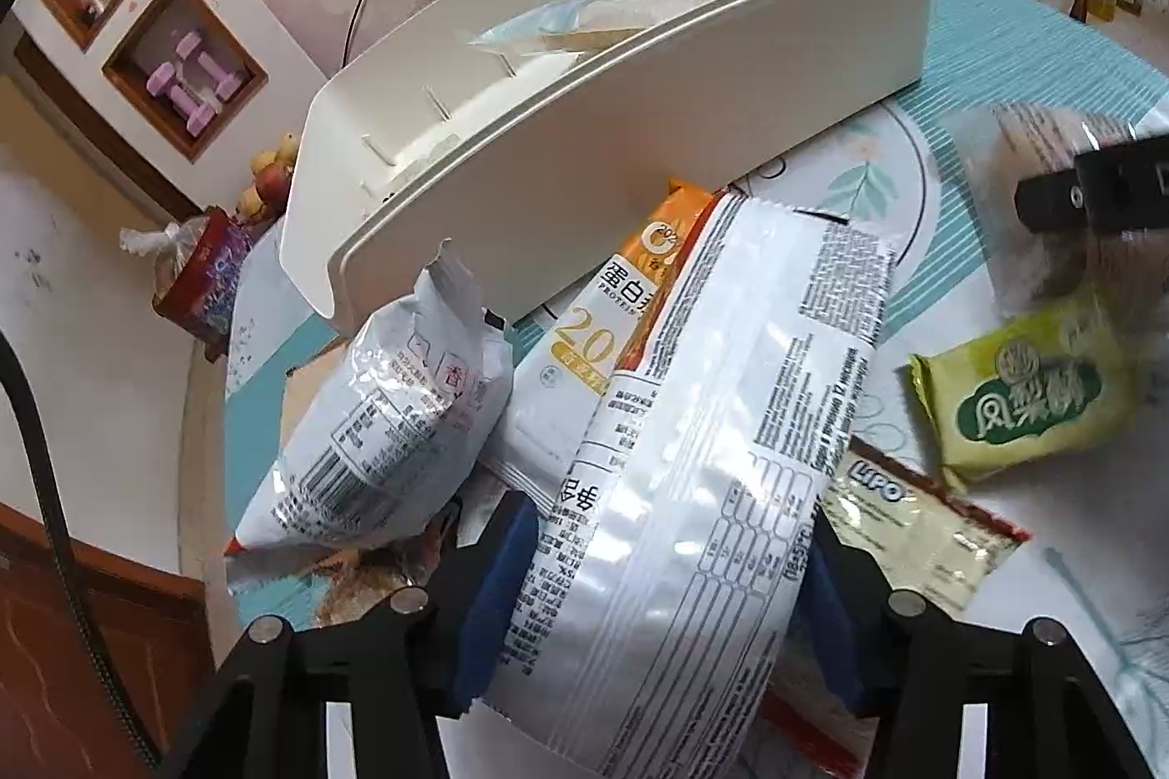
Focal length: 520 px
How do I get the orange-and-white protein bar wrapper at column 605, row 316 to the location of the cream storage bin at column 655, row 140? Answer in camera directions: left/right, up/down, forward/back.
[A] right by 0.02 m, down by 0.06 m, back by 0.02 m [B] right by 0.02 m, up by 0.06 m, back by 0.02 m
[B]

In the wrist camera image, does the long white snack packet at column 697, row 475 need to be moved right or left to be at the Lipo wafer pack at column 914, row 525?
[A] right [B] left
[A]

Is the pale blue-edged packet at column 588, row 28 farther from the camera than the green pineapple cake pack at column 1031, row 391? Select farther if so, closer if not.
[A] closer [B] farther
[B]

What depth direction, closer to the camera or farther from it, takes the Lipo wafer pack at column 914, row 525 to the orange-and-white protein bar wrapper?
[A] farther [B] closer
[A]

In the picture, would the orange-and-white protein bar wrapper be moved right or left to get to the silvery white pouch?
[A] right [B] left
[B]

So in this shot, is the green pineapple cake pack at column 1031, row 391 right or left of the cream storage bin at column 655, row 140?
[A] left [B] right
[B]

